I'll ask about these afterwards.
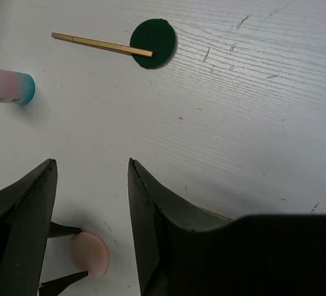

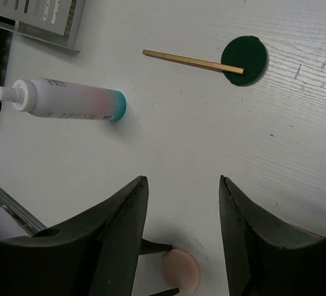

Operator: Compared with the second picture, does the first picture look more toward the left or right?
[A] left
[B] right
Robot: B
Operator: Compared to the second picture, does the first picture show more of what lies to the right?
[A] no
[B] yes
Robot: B
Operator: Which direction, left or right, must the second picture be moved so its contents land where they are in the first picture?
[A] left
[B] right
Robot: A
